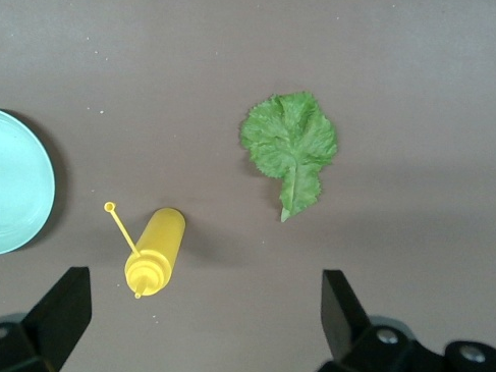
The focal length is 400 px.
Relative to my gripper, is the lettuce leaf on the left or the right?
For the lettuce leaf, it's right.
Relative to my gripper, is the yellow squeeze bottle on the left or the right?
For the yellow squeeze bottle, it's left.
Tell me how far into the scene the yellow squeeze bottle sits, measured from the camera.
I'd say 0.387 m.
How far does the hand need to go straight ahead to be even with the lettuce leaf?
0.351 m ahead.
For the lettuce leaf, give the up-or-down offset from the gripper's boresight in the wrist image.
Should be 0.015 m up.
